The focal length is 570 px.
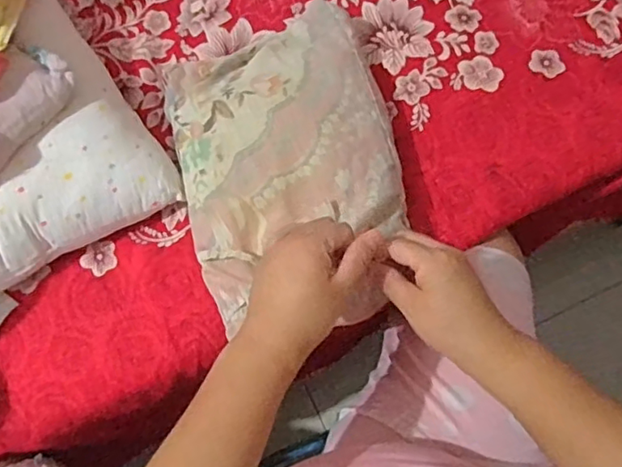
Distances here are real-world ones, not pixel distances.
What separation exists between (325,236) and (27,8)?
43.8 cm

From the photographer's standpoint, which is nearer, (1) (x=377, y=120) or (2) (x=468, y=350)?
(2) (x=468, y=350)

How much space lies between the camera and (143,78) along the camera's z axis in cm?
69.5

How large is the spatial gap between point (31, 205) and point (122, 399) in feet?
0.73

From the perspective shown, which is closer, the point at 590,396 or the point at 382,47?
the point at 590,396

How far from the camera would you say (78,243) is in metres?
0.61

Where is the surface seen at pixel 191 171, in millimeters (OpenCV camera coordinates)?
(-132, -68, 620)

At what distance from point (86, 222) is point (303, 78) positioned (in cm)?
28.1

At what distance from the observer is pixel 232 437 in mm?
377

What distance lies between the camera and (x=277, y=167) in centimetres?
58.8

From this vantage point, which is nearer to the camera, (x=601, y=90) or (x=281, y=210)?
(x=281, y=210)

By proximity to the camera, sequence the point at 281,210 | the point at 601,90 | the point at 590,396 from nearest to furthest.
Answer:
the point at 590,396 < the point at 281,210 < the point at 601,90

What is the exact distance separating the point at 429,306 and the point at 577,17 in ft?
1.66

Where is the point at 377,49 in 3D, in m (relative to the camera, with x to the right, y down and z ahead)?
(0.085, -0.237, 0.722)

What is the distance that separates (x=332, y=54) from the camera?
65.2 centimetres

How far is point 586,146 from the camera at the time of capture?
679mm

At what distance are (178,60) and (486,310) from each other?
494 millimetres

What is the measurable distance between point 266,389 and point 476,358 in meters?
0.16

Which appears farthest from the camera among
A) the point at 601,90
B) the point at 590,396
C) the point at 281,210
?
the point at 601,90

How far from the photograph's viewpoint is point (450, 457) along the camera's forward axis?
1.606ft

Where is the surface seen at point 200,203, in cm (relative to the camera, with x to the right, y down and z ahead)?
(-11.8, -3.3, 60.2)

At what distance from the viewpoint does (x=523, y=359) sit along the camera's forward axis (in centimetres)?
42.4

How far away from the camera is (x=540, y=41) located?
28.17 inches
